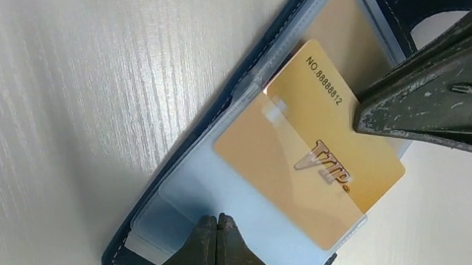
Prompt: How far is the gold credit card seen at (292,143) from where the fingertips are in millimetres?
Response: 44 mm

